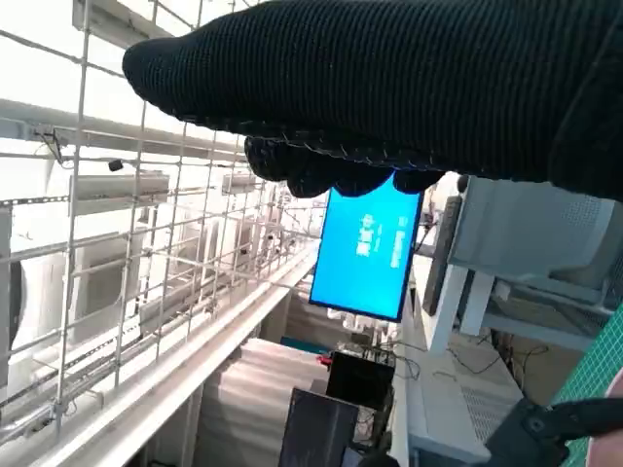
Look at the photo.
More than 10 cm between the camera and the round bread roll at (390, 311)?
I'd need a view that shows the round bread roll, and this one doesn't.
Find the glove. Give the pixel, then the depth in cm.
(389, 88), 5.7 cm
